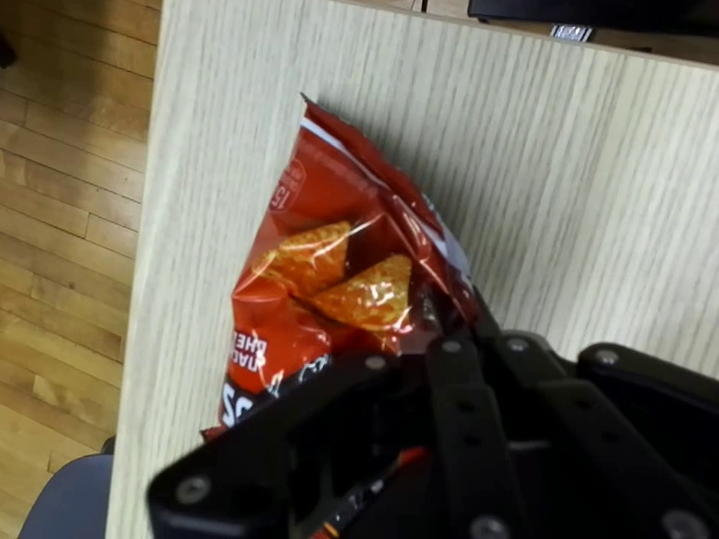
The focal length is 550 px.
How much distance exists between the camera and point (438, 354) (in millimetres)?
127

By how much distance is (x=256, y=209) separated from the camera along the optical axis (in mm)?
219

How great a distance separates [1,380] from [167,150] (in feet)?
4.825

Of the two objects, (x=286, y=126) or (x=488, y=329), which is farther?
(x=286, y=126)

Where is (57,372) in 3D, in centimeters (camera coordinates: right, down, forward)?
(-74.2, 25.3, 133.9)

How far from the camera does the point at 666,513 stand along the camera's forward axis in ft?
0.240

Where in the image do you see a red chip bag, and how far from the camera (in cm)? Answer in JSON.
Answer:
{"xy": [311, 300], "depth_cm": 16.3}

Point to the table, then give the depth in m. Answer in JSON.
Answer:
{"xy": [657, 224], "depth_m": 0.180}

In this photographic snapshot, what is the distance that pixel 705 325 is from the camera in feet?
0.612

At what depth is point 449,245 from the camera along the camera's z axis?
158 millimetres

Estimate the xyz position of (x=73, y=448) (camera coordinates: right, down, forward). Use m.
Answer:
(-0.719, 0.450, 1.373)

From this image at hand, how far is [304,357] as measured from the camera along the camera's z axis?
0.519 feet

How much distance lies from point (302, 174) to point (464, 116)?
61 mm

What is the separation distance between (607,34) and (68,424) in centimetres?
142.3

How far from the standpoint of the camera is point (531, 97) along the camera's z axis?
183 millimetres

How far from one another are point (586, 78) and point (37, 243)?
4.519 ft

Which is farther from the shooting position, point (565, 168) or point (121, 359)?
point (121, 359)

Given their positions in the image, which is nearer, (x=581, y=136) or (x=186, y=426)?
(x=581, y=136)

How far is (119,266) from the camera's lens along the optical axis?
1235mm
